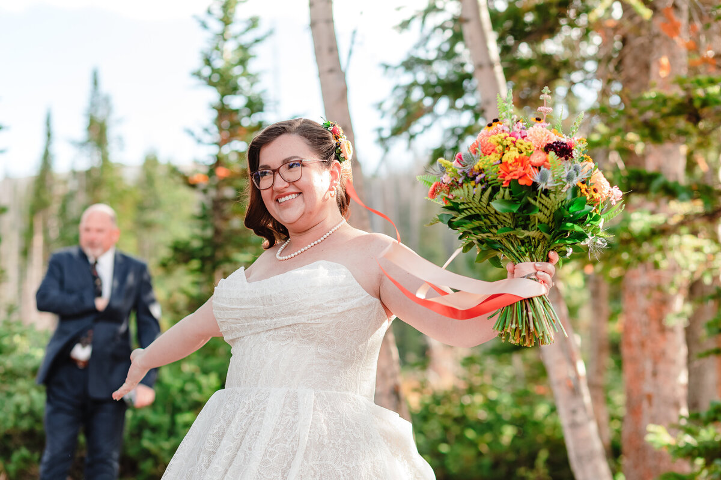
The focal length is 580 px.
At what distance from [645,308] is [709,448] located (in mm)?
2799

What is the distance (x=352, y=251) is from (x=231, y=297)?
48 centimetres

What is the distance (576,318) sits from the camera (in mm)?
10867

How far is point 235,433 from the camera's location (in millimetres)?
1932

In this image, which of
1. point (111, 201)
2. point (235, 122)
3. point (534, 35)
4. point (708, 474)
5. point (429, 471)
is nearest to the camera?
point (429, 471)

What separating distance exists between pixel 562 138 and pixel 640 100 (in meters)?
2.54

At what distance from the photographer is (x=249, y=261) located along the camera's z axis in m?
7.94

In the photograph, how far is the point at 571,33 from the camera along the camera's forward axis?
6578 mm

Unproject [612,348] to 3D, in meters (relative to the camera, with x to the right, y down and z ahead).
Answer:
(5.51, 2.37, 12.73)

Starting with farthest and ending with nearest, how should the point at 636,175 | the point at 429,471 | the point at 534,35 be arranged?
1. the point at 534,35
2. the point at 636,175
3. the point at 429,471

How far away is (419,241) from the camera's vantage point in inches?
1601

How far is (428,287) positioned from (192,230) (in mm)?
11389

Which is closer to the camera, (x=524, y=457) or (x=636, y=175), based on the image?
(x=636, y=175)

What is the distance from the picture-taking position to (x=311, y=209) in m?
2.06

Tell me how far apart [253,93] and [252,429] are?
771 centimetres

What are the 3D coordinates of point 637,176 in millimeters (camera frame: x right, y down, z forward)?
(1945, -450, 4098)

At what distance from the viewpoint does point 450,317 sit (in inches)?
68.1

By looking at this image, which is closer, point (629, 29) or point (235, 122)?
point (629, 29)

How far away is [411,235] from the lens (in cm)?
4806

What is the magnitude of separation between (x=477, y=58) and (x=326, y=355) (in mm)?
3280

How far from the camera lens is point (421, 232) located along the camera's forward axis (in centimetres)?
4116

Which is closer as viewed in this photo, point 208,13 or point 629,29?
point 629,29

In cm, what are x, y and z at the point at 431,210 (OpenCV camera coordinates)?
(573, -235, 4691)
